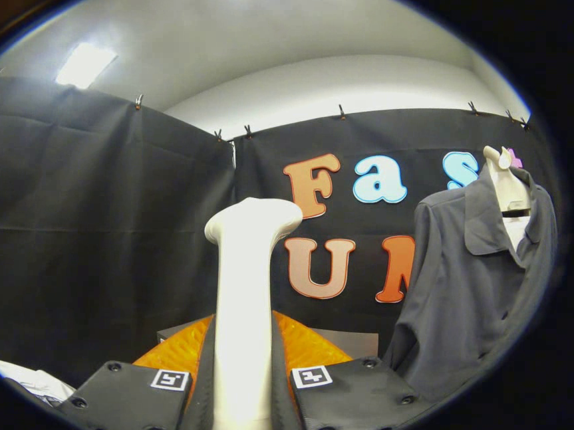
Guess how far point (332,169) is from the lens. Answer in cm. ~101 centimeters
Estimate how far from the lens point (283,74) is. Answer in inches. ~68 inches
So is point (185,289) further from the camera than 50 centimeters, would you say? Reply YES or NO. YES
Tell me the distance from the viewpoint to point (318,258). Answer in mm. ~949 millimeters
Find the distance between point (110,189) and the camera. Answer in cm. ~53 centimeters
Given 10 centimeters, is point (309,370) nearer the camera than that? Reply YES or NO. YES
